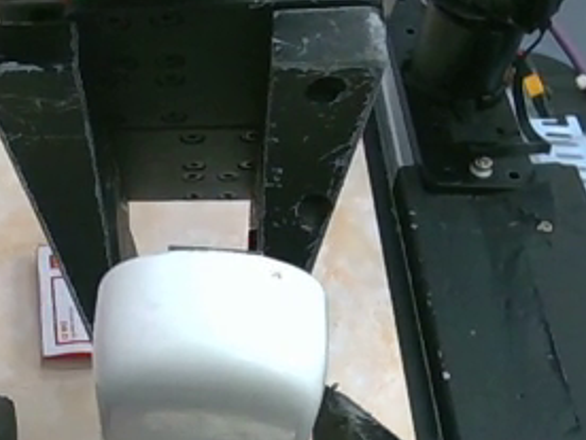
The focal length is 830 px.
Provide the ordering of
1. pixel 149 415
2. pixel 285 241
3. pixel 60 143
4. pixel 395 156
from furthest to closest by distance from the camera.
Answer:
1. pixel 395 156
2. pixel 285 241
3. pixel 60 143
4. pixel 149 415

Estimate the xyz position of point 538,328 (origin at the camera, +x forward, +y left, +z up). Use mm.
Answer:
(466, -129, -59)

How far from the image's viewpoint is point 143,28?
162 millimetres

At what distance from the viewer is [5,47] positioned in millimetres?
153

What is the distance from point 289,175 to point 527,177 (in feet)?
1.280

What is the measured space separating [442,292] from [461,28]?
0.167 metres

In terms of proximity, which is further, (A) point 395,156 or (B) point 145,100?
(A) point 395,156

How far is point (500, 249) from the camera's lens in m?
0.501

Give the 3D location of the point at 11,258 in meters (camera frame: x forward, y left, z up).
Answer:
(0.437, 0.153, -0.020)

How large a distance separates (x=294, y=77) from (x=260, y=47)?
1.3 cm

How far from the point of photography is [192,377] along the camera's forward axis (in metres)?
0.094

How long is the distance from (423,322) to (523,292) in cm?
6.0

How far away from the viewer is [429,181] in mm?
523

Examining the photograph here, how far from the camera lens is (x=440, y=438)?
0.419m

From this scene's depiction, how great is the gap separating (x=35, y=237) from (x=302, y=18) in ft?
1.075

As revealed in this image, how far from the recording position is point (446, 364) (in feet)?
1.446

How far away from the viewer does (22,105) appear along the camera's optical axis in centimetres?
15.8

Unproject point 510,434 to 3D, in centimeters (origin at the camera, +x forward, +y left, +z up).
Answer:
(41.8, -10.5, -10.5)

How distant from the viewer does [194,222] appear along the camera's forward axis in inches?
18.89

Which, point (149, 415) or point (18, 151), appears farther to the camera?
point (18, 151)

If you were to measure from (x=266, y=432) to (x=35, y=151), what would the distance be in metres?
0.091

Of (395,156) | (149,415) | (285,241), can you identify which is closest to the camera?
(149,415)

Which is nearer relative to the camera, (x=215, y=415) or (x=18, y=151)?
(x=215, y=415)
